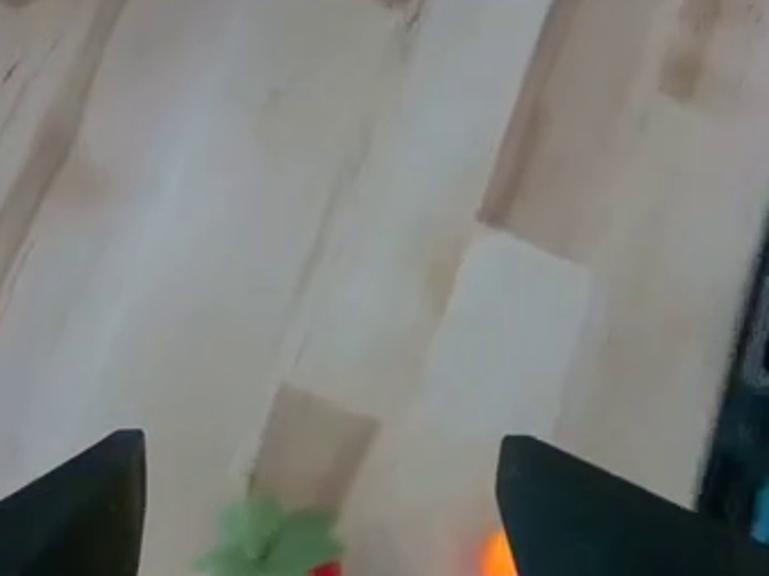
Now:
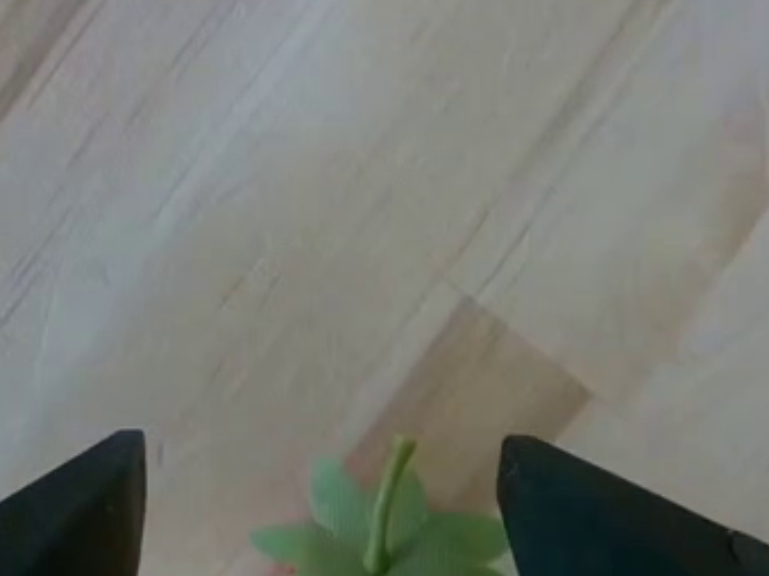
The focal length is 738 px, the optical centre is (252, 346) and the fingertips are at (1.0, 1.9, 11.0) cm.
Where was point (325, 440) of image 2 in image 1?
[219, 494]
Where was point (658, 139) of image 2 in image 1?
[376, 256]
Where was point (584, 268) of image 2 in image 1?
[351, 346]
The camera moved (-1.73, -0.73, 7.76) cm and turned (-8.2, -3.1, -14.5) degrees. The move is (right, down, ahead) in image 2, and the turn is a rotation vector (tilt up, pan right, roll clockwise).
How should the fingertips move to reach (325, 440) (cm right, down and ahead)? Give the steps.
Match in image 1: (219, 494)
Lens distortion: small
Without the rotation = (219, 494) rotated by (8.2, 3.1, 14.5) degrees = (237, 380)
Disparity in x = 237 - 325 = -88 px
Pixels from centre = 237 - 252 = -15 px
Depth = (focal length · move right - pixels from centre · move ahead) / disparity = (738 · (-1.73) - (-15) · 7.76) / (-88) = (-1276.74 - (-116.4)) / (-88) = -1160.34 / (-88) = 13.2 cm
Right of the camera = (x - centre x) · depth / focal length = (325 - 252) · 13.2 / 738 = 1.3 cm
Down from the camera = (y - centre y) · depth / focal length = (440 - 346) · 13.2 / 738 = 1.7 cm
From the fingertips = (right, down, depth) - fingertips = (1.3, 1.7, 13.2) - (1.0, 1.9, 11.0) = (0.3, -0.2, 2.2) cm
Between the fingers? no
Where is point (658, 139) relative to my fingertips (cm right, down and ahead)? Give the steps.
Match in image 1: (376, 256)
Lens distortion: small
Without the rotation = (376, 256) rotated by (8.2, 3.1, 14.5) degrees = (454, 186)
Disparity in x = 454 - 658 = -204 px
Pixels from centre = 454 - 252 = 202 px
Depth = (focal length · move right - pixels from centre · move ahead) / disparity = (738 · (-1.73) - 202 · 7.76) / (-204) = (-1276.74 - 1567.52) / (-204) = -2844.26 / (-204) = 13.9 cm
Right of the camera = (x - centre x) · depth / focal length = (658 - 252) · 13.9 / 738 = 7.6 cm
Down from the camera = (y - centre y) · depth / focal length = (139 - 346) · 13.9 / 738 = -3.9 cm
From the fingertips = (right, down, depth) - fingertips = (7.6, -3.9, 13.9) - (1.0, 1.9, 11.0) = (6.6, -5.8, 2.9) cm
Between the fingers? no
